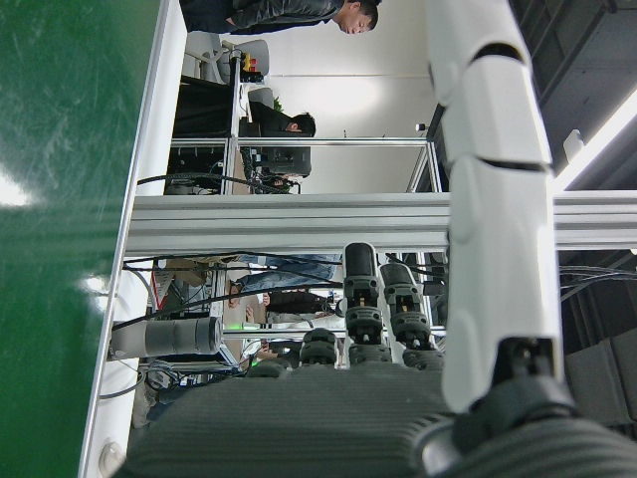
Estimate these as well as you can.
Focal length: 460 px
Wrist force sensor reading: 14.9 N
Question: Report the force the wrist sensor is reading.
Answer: The wrist force sensor reads 14.9 N.

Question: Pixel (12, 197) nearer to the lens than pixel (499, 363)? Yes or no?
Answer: no

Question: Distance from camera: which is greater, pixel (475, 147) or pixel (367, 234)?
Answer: pixel (367, 234)

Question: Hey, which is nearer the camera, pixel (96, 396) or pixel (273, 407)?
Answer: pixel (273, 407)

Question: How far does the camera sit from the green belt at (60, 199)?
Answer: 235 millimetres

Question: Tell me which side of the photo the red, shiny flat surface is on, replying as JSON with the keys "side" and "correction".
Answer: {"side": "left", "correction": "The shiny flat surface is green, not red."}

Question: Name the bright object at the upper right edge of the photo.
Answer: A ceiling light

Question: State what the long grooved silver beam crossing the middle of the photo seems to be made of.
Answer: It seems to be made of metal, probably aluminium.

